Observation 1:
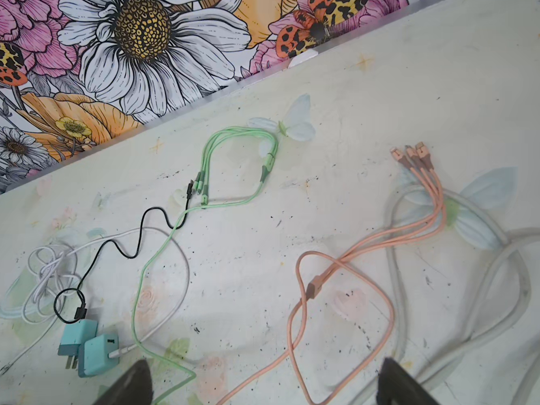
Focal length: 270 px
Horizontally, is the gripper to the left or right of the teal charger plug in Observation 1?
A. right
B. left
A. right

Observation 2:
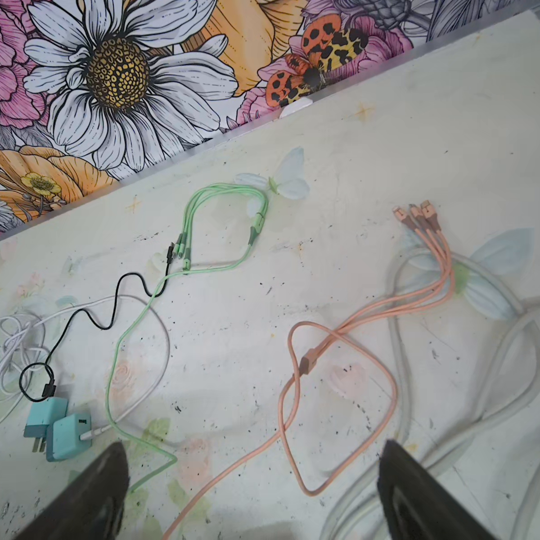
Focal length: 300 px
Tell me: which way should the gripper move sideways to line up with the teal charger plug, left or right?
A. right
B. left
B. left

